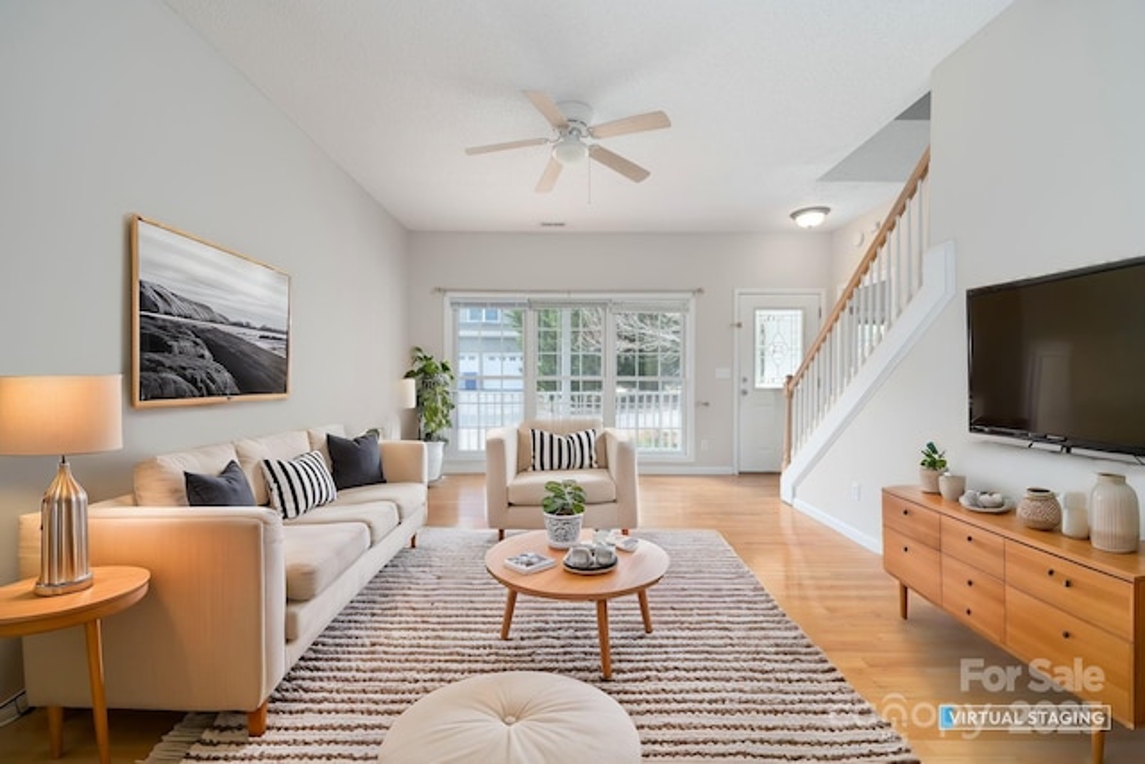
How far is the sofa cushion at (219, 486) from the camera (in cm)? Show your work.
Endpoints: (184, 483), (249, 483)
Actual span ≈ 26.1 cm
Span in pixels = 249 − 184 = 65 px
Focal length ≈ 540 px
Depth = focal length × actual span ÷ span in pixels = 540 × 26.1 ÷ 65 = 216.8 cm
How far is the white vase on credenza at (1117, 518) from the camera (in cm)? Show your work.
Endpoints: (1113, 473), (1115, 553)
Actual span ≈ 25.9 cm
Span in pixels = √((1115 − 1113)² + (553 − 473)²) = 80 px
Depth = focal length × actual span ÷ span in pixels = 540 × 25.9 ÷ 80 = 174.8 cm
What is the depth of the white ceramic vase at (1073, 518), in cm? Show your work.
Endpoints: (1074, 491), (1075, 539)
Actual span ≈ 16.8 cm
Span in pixels = √((1075 − 1074)² + (539 − 491)²) = 48 px
Depth = focal length × actual span ÷ span in pixels = 540 × 16.8 ÷ 48 = 189.0 cm
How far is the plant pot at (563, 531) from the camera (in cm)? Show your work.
Endpoints: (544, 523), (583, 523)
Actual span ≈ 18.6 cm
Span in pixels = 583 − 544 = 39 px
Depth = focal length × actual span ÷ span in pixels = 540 × 18.6 ÷ 39 = 257.5 cm
